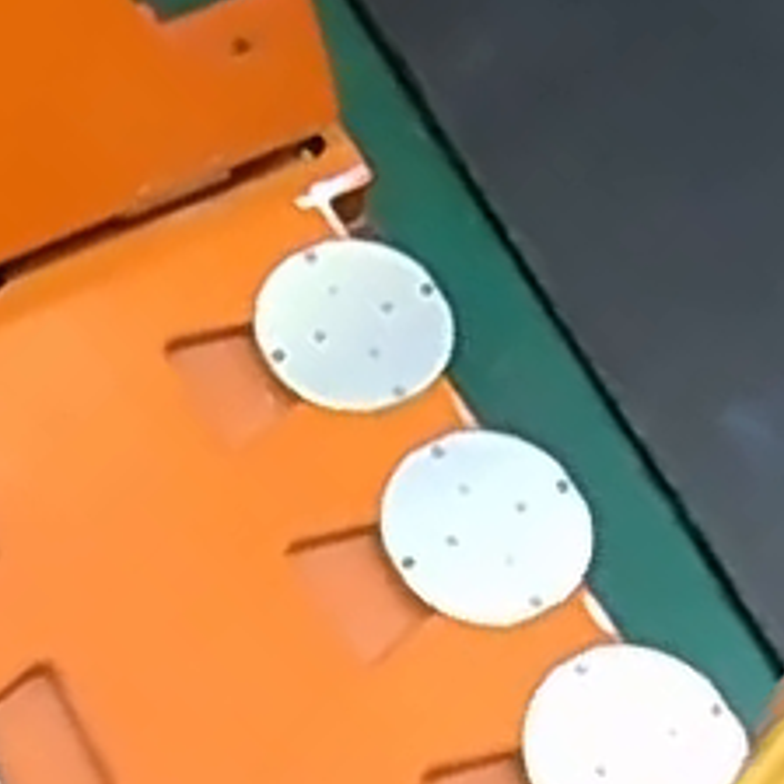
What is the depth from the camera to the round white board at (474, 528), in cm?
37.8
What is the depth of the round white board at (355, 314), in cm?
40.3
